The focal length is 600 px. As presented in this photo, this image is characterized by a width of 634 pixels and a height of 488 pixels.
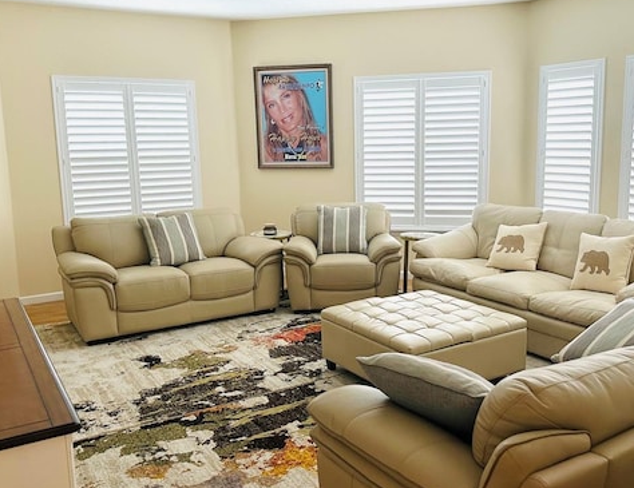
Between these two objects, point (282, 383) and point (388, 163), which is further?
point (388, 163)

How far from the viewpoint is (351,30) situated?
20.3ft

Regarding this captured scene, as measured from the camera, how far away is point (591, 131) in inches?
209

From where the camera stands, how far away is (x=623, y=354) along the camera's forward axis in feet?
5.48

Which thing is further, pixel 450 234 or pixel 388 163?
pixel 388 163

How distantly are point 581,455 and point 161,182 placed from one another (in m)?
5.52

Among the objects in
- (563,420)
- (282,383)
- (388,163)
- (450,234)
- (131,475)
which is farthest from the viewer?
(388,163)

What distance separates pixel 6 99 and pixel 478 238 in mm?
4446

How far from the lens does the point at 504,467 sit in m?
1.39

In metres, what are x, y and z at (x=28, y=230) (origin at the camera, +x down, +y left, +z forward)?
(-0.13, 2.70, 5.87)

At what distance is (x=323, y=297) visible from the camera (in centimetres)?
523

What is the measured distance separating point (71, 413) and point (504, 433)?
3.84 ft

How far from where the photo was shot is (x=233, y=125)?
6.68 metres

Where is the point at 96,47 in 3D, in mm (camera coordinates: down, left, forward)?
(-1892, 2107, 5882)

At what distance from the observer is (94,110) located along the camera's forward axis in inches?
234

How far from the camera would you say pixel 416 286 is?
5088 millimetres

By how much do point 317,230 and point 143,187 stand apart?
1931 mm

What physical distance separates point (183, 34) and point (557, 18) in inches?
147

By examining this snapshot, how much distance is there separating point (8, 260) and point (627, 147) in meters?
5.63

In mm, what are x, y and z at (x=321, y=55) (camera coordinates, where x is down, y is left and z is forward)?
(-1991, -52, 6310)

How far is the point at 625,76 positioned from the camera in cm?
495

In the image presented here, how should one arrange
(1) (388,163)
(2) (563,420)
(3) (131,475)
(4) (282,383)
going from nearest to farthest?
(2) (563,420)
(3) (131,475)
(4) (282,383)
(1) (388,163)

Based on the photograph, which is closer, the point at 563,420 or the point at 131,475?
the point at 563,420
